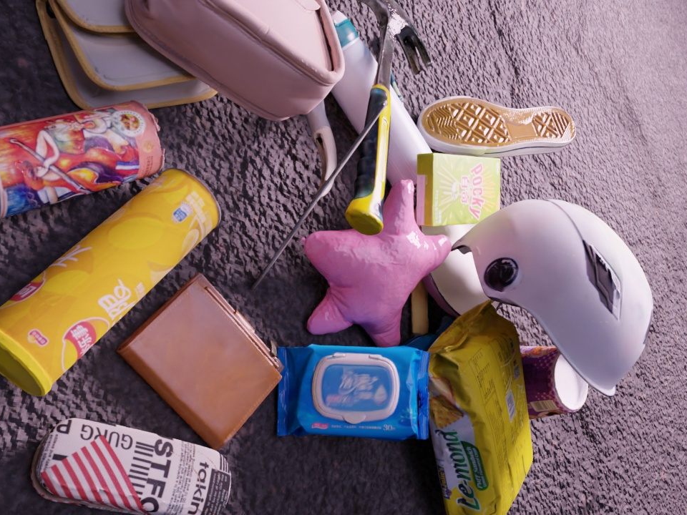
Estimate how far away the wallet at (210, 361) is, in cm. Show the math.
Edge pixels: (155, 312), (253, 412)
Physical size across the view: about 13.1 cm
Size in pixels = sqrt((253 - 155)^2 + (412 - 312)^2) = 140 px
Focal length: about 660 px
Distance from the camera = focal length * physical size / size in pixels = 660 * 13.1 / 140 = 61.8 cm
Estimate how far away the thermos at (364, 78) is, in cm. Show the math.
Edge pixels: (332, 12), (423, 153)
Physical size across the view: about 20.2 cm
Size in pixels = sqrt((423 - 332)^2 + (153 - 12)^2) = 168 px
Distance from the camera = focal length * physical size / size in pixels = 660 * 20.2 / 168 = 79.4 cm
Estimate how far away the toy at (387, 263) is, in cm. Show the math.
Edge pixels: (399, 180), (398, 345)
Physical size across the view: about 17.9 cm
Size in pixels = sqrt((399 - 398)^2 + (345 - 180)^2) = 165 px
Distance from the camera = focal length * physical size / size in pixels = 660 * 17.9 / 165 = 71.6 cm
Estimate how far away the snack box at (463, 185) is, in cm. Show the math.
Edge pixels: (416, 189), (500, 189)
Physical size across the view: about 10.4 cm
Size in pixels = 500 - 416 = 84 px
Distance from the camera = focal length * physical size / size in pixels = 660 * 10.4 / 84 = 81.7 cm
